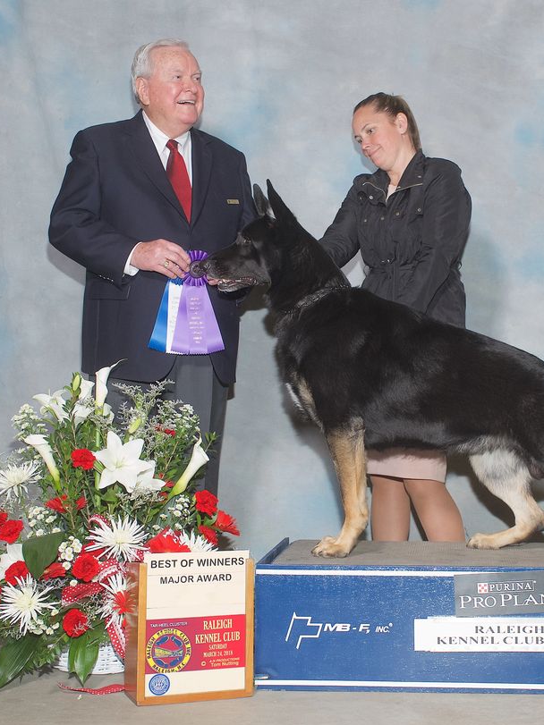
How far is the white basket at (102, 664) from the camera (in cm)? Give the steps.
Opposite edges: (53, 667), (122, 662)
Actual span ≈ 28.8 cm
Apparent span = sqrt((122 - 53)^2 + (667 - 662)^2) = 69 px
Focal length ≈ 790 px
Distance = focal length * actual span / apparent span = 790 * 28.8 / 69 = 329.7 cm
